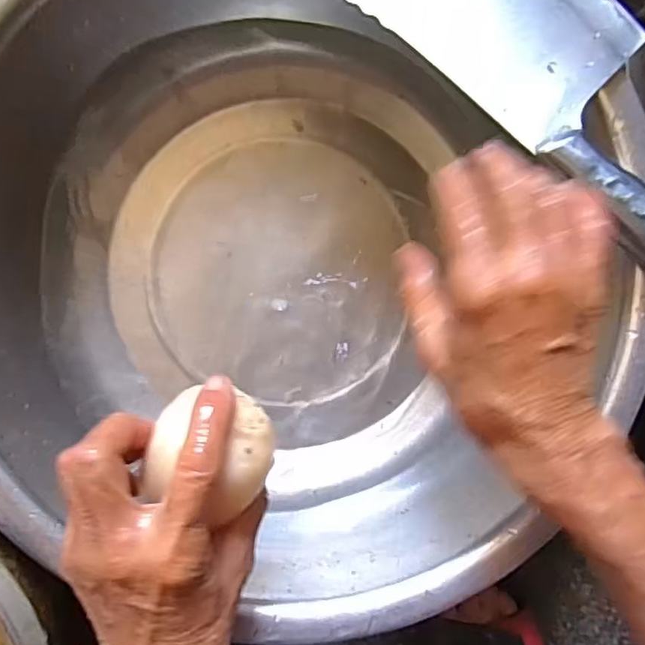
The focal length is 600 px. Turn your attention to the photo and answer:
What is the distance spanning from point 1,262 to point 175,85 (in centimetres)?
17.1

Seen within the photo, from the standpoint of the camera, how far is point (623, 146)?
1.190 feet

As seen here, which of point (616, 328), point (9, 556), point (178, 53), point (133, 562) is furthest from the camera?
point (178, 53)

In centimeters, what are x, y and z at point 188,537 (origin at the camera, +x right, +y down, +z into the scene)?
(-5.8, 9.2, 25.3)

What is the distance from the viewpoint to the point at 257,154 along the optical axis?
0.45 meters

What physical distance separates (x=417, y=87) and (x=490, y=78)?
0.11 m

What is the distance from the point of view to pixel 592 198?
1.001ft

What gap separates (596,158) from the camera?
33.9 centimetres

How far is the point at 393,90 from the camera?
45.2cm

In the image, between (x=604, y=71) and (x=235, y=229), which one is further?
(x=235, y=229)

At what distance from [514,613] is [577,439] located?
23.1 cm

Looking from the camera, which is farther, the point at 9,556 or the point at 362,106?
the point at 362,106

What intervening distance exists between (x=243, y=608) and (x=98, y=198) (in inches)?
11.45

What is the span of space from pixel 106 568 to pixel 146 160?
0.29 m

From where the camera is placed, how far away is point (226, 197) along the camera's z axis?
44.4 centimetres

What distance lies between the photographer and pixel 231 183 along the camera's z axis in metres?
0.45

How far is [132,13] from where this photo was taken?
0.38 m

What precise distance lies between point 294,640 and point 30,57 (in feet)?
1.22

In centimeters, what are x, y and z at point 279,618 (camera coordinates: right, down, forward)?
(-2.5, 16.8, 33.7)

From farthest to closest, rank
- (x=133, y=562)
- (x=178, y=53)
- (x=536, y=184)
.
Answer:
(x=178, y=53) → (x=536, y=184) → (x=133, y=562)

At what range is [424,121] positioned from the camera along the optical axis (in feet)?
1.47

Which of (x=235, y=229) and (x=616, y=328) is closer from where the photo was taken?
(x=616, y=328)

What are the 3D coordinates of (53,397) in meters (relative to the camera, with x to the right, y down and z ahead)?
(-0.182, 0.050, 0.399)
